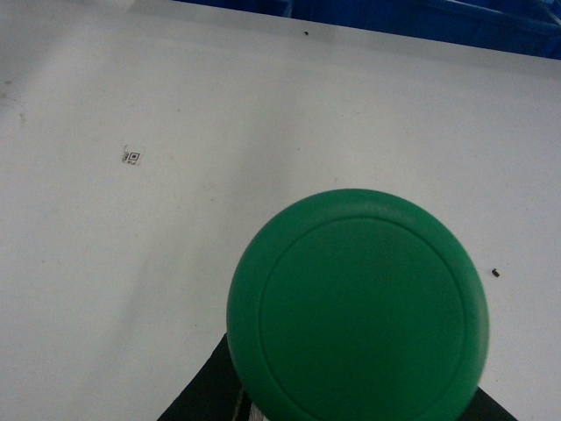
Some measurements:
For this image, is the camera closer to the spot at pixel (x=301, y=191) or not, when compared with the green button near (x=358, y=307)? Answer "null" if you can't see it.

No

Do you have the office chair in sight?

No

